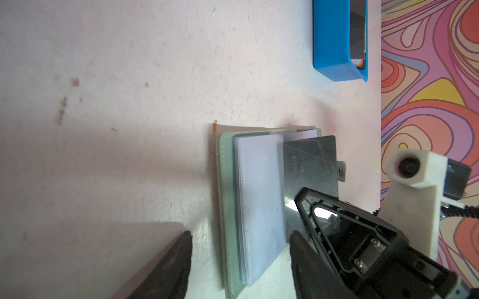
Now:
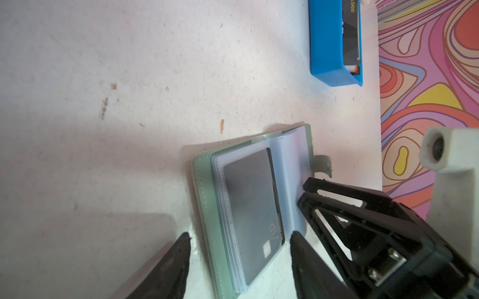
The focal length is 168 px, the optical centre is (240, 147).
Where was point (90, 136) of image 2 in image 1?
[43, 146]
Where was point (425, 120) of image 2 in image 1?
[426, 116]
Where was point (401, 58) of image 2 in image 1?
[404, 52]
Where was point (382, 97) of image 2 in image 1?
[383, 92]
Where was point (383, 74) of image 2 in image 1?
[385, 69]
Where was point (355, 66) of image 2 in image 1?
[361, 60]
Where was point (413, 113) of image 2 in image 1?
[414, 109]
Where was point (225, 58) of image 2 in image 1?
[219, 48]
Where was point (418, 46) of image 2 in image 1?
[422, 39]
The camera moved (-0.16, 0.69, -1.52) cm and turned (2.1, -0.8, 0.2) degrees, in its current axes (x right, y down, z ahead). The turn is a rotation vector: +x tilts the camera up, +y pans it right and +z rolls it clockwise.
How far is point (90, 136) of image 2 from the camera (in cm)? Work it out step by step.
Same point in image 1: (43, 146)
Lens distortion: small
Without the rotation = (43, 146) rotated by (-2.1, 0.8, -0.2) degrees = (48, 153)
Disparity in x = 48 - 90 = -42 px
Pixels from centre = 48 - 240 = -192 px
Depth = (focal length * move right - pixels from centre * move ahead) / disparity = (168 * (-0.16) - (-192) * (-1.52)) / (-42) = (-26.88 - 291.84) / (-42) = -318.72 / (-42) = 7.6 cm
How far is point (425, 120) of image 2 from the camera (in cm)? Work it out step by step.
Same point in image 1: (426, 116)
Lens distortion: small
Without the rotation = (426, 116) rotated by (-2.1, 0.8, -0.2) degrees = (430, 121)
Disparity in x = 430 - 425 = 5 px, too small to triangulate
Depth by eye ≈ 54.5 cm
